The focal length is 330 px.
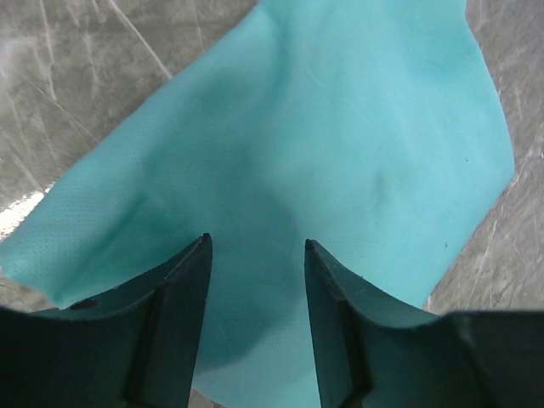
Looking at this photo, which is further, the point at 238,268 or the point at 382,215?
the point at 382,215

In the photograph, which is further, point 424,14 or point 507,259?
point 507,259

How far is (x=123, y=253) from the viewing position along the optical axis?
0.445 ft

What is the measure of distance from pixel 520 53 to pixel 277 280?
0.917 ft

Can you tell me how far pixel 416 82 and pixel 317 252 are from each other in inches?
5.18

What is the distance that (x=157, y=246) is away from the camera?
14.3cm

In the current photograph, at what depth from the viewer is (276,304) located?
16.7cm

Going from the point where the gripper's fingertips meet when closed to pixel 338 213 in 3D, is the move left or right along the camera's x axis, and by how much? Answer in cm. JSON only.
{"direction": "right", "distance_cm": 4.2}

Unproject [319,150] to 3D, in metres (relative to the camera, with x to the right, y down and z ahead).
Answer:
(0.025, -0.028, 0.170)

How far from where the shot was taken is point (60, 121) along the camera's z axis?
0.140m

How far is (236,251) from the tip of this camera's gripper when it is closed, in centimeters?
1.5

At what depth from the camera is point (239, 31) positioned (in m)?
0.153

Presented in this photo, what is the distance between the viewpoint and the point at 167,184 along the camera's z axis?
0.142 meters

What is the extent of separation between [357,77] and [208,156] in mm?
89

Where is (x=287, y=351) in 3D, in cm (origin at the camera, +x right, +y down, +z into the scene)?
(0.9, 7.4, 16.8)

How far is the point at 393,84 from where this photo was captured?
185 millimetres

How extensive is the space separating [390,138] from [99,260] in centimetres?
15.9

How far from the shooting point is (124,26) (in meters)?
0.147

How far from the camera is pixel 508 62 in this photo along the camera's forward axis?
0.265m

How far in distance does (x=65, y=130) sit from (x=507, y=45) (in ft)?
1.039

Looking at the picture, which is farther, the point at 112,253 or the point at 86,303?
the point at 112,253

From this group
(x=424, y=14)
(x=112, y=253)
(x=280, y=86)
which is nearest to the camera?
(x=112, y=253)

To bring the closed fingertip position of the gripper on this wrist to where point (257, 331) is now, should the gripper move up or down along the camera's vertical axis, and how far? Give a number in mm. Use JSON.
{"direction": "down", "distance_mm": 43}

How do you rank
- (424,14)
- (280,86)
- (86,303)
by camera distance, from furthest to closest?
1. (424,14)
2. (280,86)
3. (86,303)

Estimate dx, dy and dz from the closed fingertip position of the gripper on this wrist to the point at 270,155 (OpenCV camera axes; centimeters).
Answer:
(0.6, -4.2, 1.2)

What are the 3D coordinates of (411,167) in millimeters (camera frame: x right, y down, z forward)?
(84, -23, 197)

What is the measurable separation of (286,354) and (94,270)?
9.9cm
